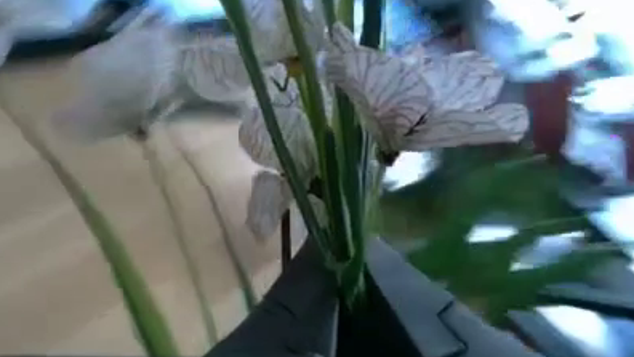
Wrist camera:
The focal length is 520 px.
Between the spot at (296, 276) and the spot at (160, 271), the greater distance from the camera belongs to the spot at (160, 271).
As for the spot at (47, 250) and the spot at (239, 184), the farther away is the spot at (239, 184).
Measured from the camera, the farther of the spot at (191, 240) and the spot at (79, 314) is the spot at (191, 240).
From where the picture was taken, the spot at (345, 317) is about 3.3 inches away.
From the spot at (160, 271) to the spot at (296, 276) it is 13.8 inches.
